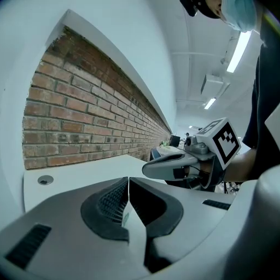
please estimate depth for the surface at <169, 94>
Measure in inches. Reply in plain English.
The z-distance from the camera to the surface at <169, 94> is 68.4 inches.
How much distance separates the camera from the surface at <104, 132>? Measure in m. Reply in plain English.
Along the camera's viewing axis, the surface at <104, 132> is 0.555 meters out.
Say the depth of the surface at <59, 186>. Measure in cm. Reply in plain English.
Seen from the camera, the surface at <59, 186> lies at a depth of 20.1 centimeters.
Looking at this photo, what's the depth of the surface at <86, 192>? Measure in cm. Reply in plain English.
In this image, the depth of the surface at <86, 192> is roughly 5.6 centimeters.
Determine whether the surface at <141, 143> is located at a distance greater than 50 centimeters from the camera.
yep
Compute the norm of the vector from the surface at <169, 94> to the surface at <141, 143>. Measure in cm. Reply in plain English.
The direct distance between the surface at <169, 94> and the surface at <141, 143> works out to 138.8 centimeters.
